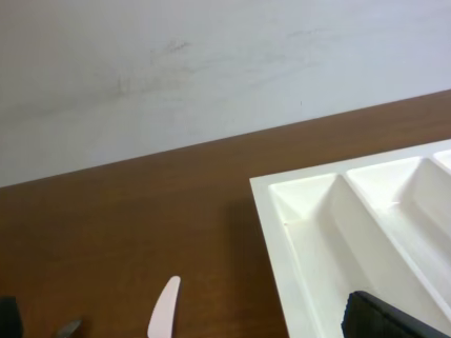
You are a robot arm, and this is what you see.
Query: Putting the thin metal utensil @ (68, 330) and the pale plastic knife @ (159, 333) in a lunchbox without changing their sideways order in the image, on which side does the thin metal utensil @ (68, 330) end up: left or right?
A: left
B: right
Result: A
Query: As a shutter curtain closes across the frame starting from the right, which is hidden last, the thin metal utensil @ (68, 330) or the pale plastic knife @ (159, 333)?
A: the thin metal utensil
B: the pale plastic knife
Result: A
